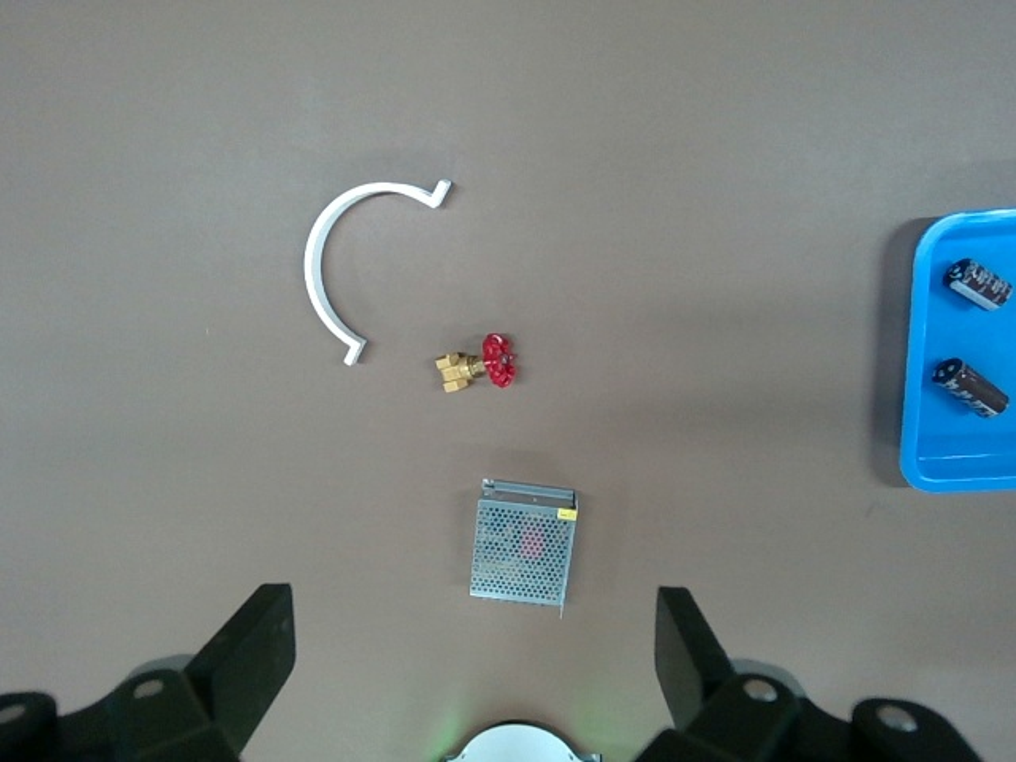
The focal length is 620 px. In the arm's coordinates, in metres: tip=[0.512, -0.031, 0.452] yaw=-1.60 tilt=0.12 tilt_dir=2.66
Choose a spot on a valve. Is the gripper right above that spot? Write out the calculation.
Valve: pixel (461, 369)
Spot straight below the gripper: (526, 360)
Offset right in the image ~ -0.063 m
Offset up in the image ~ -0.004 m
Image right, in the arm's axes = (cos(yaw), sin(yaw)) = (cos(-1.60), sin(-1.60)) = (-0.029, -1.000)
Image up, in the arm's axes = (-sin(yaw), cos(yaw)) = (1.000, -0.029)
Move = offset right * image right + offset up * image up = -0.063 * (-0.029, -1.000) + (-0.004) * (1.000, -0.029) = (-0.002, 0.063) m
New position = tip + move = (0.512, -0.031) + (-0.002, 0.063) = (0.510, 0.032) m
Length of the move = sqrt((-0.002)**2 + 0.063**2) = 0.063 m
Lined up (within 0.02 m)? 0.063 >= 0.02, so no
